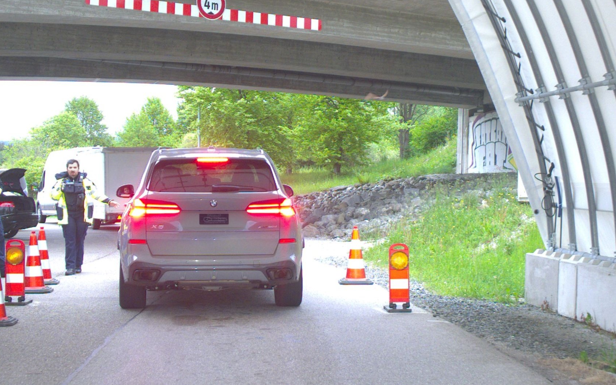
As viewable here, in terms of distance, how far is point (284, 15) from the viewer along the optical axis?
28.5 m

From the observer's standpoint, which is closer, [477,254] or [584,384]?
[584,384]

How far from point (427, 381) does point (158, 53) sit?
2448 cm

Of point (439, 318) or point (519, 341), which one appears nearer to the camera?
point (519, 341)

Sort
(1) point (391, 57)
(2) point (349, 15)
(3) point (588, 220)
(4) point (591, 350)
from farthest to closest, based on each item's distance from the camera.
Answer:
1. (1) point (391, 57)
2. (2) point (349, 15)
3. (3) point (588, 220)
4. (4) point (591, 350)

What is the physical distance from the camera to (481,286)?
55.4 feet

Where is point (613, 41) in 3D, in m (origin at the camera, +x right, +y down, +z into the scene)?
(2.88, -1.41, 11.75)

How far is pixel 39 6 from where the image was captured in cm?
2533

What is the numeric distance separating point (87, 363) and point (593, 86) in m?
5.88

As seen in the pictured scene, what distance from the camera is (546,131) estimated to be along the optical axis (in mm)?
14615

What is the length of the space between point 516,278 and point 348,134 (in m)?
36.7

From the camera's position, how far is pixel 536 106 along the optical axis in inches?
576

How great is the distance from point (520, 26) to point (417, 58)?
76.4 feet

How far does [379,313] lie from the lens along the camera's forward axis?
43.5 ft

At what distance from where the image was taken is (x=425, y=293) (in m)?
15.6

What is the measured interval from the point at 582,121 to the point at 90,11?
49.1ft

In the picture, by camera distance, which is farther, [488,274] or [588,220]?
[488,274]

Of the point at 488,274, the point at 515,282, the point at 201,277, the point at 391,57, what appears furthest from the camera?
the point at 391,57

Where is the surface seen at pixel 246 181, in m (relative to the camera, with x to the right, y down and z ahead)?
(-0.64, -0.11, 12.94)

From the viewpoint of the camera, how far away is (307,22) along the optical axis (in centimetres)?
2896

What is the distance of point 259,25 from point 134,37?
521cm

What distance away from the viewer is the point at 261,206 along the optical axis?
12.8m

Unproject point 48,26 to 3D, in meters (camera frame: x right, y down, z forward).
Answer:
(-6.41, -4.07, 30.81)
